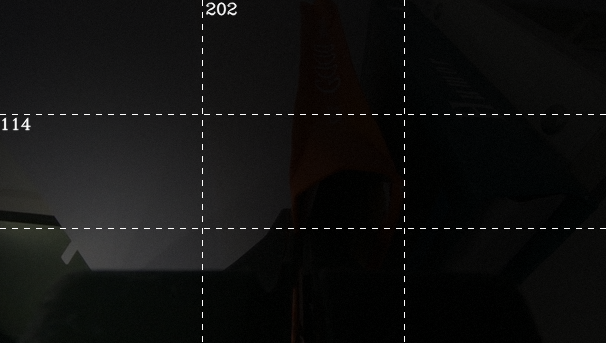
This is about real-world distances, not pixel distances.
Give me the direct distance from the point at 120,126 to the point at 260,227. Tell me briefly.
30.7 cm or so.
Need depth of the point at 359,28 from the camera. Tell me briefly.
Somewhere near 36.6 cm.
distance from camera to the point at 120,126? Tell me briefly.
49.9 cm from the camera.
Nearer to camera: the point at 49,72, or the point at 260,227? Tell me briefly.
The point at 49,72, by the look of it.
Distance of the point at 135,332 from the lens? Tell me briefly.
Roughly 3.0 cm.
